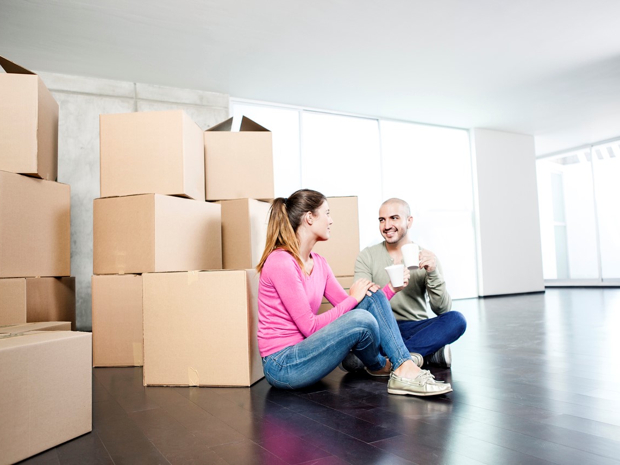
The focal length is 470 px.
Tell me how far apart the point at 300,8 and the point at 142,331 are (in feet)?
8.33

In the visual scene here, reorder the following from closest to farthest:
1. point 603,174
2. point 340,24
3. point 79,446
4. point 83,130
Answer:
1. point 79,446
2. point 340,24
3. point 83,130
4. point 603,174

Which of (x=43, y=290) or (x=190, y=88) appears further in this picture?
(x=190, y=88)

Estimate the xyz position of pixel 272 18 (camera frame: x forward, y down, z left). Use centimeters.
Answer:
(363, -165, 29)

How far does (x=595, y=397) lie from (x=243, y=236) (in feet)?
6.80

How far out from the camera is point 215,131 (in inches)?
127

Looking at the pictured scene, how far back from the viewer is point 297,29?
383cm

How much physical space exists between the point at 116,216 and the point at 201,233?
18.7 inches

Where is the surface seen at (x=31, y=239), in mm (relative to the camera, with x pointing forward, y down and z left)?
(2513, 39, 1471)

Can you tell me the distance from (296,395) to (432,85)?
428 cm

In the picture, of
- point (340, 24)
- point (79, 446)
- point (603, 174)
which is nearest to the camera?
point (79, 446)

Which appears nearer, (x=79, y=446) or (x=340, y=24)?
(x=79, y=446)

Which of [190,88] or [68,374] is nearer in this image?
[68,374]

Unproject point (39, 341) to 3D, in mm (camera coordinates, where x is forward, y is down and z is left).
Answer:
(1380, 317, 786)

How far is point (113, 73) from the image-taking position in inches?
178

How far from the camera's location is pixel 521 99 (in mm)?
5879

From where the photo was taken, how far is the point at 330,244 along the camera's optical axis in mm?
3172

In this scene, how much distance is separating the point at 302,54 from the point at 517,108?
11.3 feet

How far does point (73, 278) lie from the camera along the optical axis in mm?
2933

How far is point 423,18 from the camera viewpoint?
3.74m

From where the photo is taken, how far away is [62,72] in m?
4.47

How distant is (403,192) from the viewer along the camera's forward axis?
255 inches

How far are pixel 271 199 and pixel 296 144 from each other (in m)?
2.51
